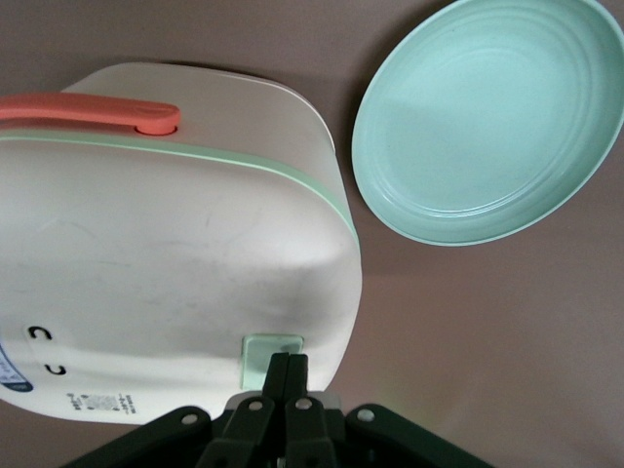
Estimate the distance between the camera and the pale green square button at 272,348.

15.8 cm.

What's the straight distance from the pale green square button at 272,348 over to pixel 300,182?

7.0 cm.

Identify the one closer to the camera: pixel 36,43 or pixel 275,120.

Pixel 275,120.

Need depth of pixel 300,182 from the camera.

14.6 cm.

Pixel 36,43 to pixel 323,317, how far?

27.0 cm.

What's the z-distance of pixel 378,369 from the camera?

49.3 cm.

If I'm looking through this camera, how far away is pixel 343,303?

15.4 cm.

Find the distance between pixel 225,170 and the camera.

13.8 cm.

